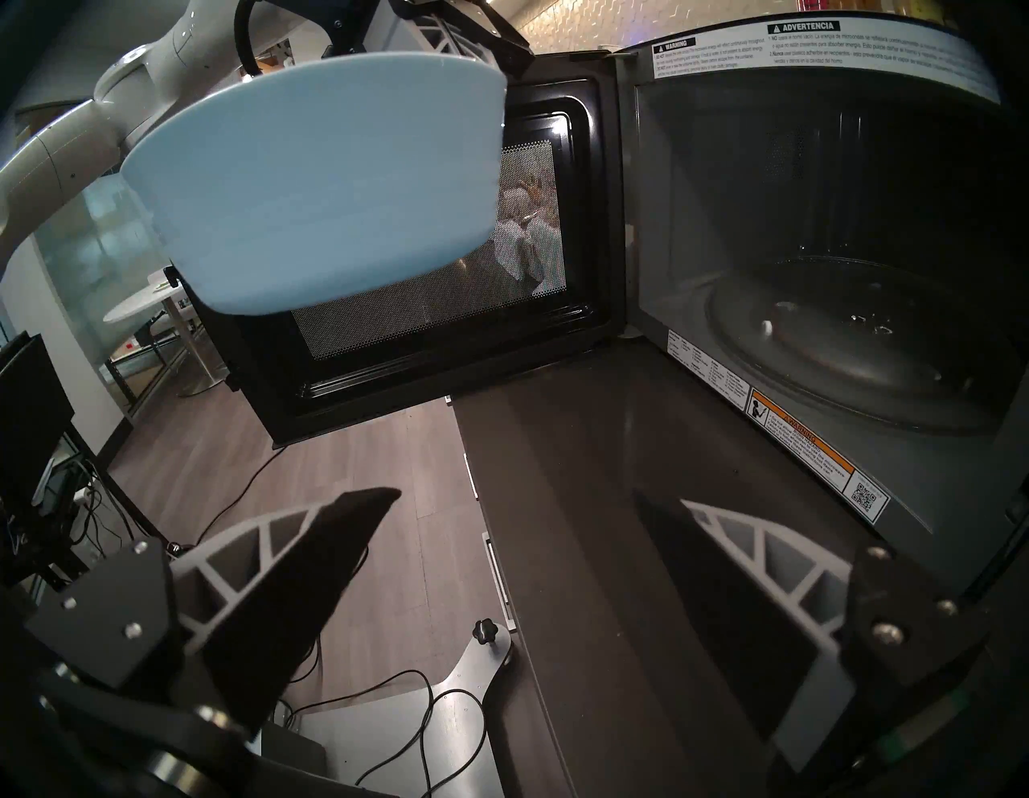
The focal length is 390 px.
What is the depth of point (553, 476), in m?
0.323
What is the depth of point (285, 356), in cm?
36.8
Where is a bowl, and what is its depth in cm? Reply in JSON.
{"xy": [312, 185], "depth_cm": 7.3}
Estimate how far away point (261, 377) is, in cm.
35.7
